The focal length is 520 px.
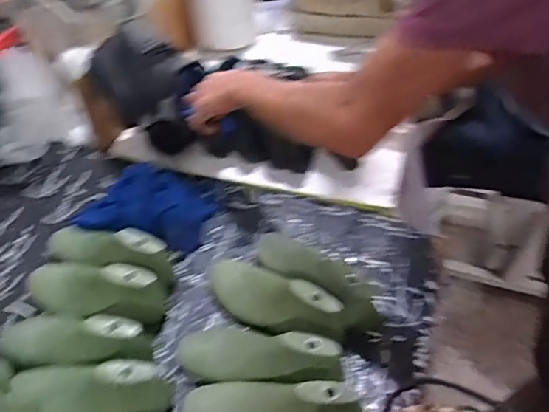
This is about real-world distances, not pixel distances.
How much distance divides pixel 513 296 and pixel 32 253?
1441mm

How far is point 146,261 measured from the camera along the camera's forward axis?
2.300 feet

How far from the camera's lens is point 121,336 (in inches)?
24.03

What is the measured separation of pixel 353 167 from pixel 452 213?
1145 mm

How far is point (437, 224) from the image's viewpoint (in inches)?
72.40

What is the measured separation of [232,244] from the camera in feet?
2.60

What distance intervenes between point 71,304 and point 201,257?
0.20 m

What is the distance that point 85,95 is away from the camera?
90.3cm

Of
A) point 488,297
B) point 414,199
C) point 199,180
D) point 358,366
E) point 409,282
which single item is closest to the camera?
point 358,366

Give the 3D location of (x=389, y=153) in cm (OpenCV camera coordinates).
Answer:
(19.1, -8.7, 86.8)

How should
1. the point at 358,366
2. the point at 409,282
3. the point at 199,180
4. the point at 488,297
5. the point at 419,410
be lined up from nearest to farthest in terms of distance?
1. the point at 419,410
2. the point at 358,366
3. the point at 409,282
4. the point at 199,180
5. the point at 488,297

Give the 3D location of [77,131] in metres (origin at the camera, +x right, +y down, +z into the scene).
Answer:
(-0.361, -0.137, 0.924)

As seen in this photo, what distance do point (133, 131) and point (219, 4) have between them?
0.37 meters

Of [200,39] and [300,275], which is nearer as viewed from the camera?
[300,275]

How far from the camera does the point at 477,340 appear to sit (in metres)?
1.77

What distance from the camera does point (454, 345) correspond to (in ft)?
5.29

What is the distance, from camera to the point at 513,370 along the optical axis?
1770 mm

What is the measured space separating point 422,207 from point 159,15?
0.73 meters

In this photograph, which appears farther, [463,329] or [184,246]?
[463,329]

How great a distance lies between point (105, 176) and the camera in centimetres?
90.5

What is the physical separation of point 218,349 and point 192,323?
3.78 inches

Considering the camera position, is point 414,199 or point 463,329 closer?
point 414,199

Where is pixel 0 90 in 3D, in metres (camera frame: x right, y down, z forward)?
(-0.485, -0.205, 0.888)
